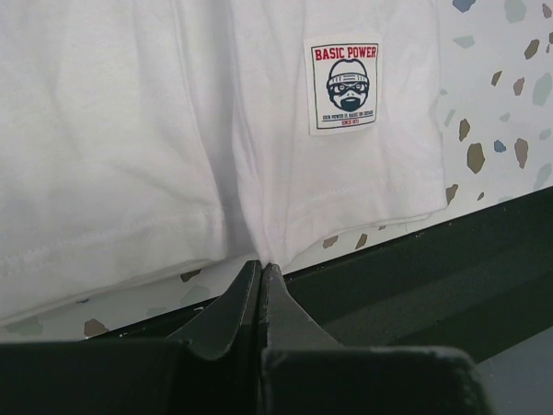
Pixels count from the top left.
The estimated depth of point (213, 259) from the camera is 171 mm.
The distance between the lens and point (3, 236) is 139 mm.
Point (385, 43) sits 170 mm from the camera.
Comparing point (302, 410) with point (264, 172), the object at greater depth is point (264, 172).
